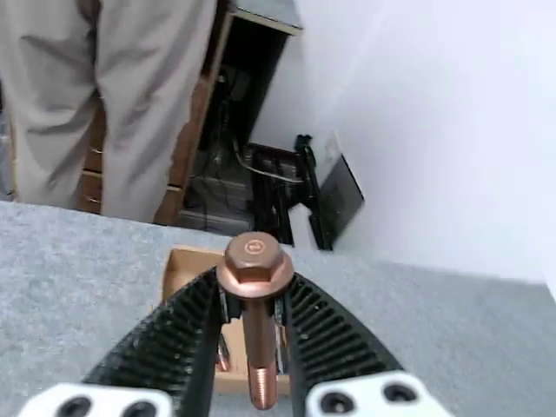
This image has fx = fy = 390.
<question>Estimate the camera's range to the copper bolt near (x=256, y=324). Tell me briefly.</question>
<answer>Close to 11.9 cm.</answer>
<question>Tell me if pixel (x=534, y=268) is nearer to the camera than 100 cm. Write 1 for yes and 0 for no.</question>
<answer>1</answer>
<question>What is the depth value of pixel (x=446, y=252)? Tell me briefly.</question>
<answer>Somewhere near 89.4 cm.</answer>
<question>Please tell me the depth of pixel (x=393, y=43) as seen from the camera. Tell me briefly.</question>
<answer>Somewhere near 115.0 cm.</answer>
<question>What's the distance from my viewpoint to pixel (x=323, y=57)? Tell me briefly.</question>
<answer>I'd estimate 138.2 cm.</answer>
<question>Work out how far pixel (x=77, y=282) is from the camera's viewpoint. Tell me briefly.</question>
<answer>Around 46.7 cm.</answer>
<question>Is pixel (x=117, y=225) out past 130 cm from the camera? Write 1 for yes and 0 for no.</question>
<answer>0</answer>
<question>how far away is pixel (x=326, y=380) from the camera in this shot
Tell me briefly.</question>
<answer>Depth: 8.1 cm.</answer>
